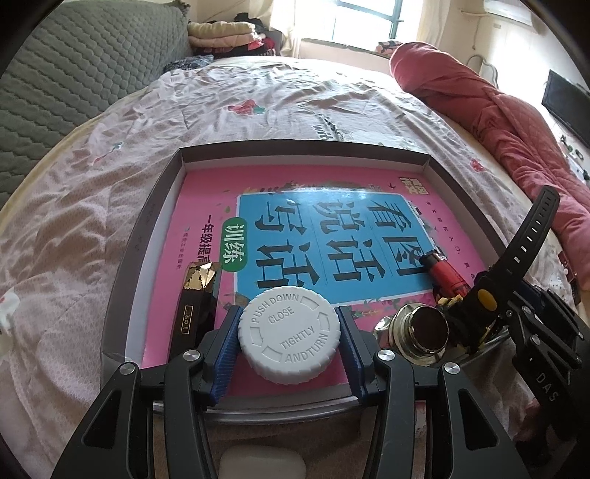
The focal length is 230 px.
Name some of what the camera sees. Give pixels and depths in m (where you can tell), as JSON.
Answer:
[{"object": "metal ring", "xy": [420, 337]}, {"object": "black strap", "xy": [531, 228]}, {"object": "pink book", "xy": [207, 192], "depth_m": 0.196}, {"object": "red battery", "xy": [444, 275], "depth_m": 0.140}, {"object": "white child-proof bottle cap", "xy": [288, 332], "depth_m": 0.100}, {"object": "shallow grey box", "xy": [148, 221], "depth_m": 0.143}]

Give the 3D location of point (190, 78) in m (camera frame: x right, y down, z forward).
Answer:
(-0.313, -0.542, 0.502)

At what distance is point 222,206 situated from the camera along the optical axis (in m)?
0.186

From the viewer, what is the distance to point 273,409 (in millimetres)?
93

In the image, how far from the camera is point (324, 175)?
0.732 feet

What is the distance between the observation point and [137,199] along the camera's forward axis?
18.5 centimetres

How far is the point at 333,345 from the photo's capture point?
98mm

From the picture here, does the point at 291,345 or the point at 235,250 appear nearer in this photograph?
the point at 291,345

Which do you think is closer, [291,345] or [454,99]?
[291,345]

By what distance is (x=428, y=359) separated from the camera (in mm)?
89

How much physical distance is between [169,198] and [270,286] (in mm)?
122

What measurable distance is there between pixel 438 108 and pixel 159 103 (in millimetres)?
1012

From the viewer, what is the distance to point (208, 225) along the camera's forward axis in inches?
6.76

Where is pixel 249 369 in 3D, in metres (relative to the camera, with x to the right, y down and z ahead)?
(-0.023, 0.063, 0.111)

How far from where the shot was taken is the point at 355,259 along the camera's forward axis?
15.9cm

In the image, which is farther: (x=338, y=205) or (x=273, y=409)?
(x=338, y=205)

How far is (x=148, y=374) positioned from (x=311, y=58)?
2919mm

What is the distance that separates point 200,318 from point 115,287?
0.184 feet
